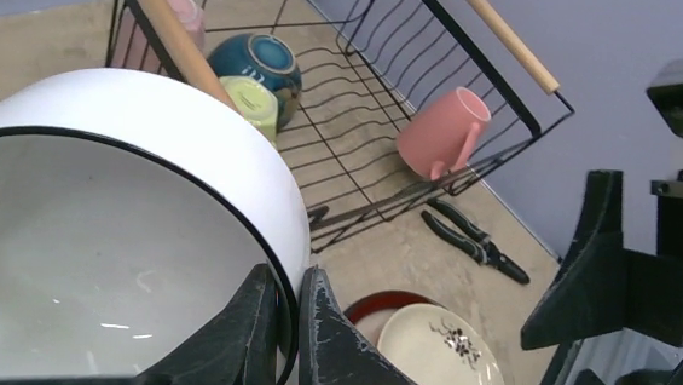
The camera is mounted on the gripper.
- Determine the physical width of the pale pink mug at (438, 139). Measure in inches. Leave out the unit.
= 3.3
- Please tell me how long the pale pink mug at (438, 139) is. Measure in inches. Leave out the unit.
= 4.9
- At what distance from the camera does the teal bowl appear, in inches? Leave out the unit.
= 22.5
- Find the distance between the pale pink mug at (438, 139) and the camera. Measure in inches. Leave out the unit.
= 25.5
